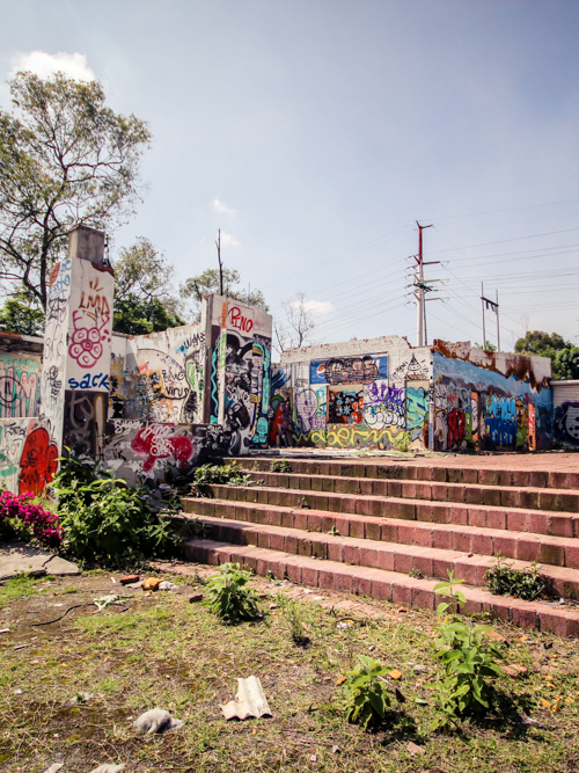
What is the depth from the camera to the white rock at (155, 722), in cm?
260.2
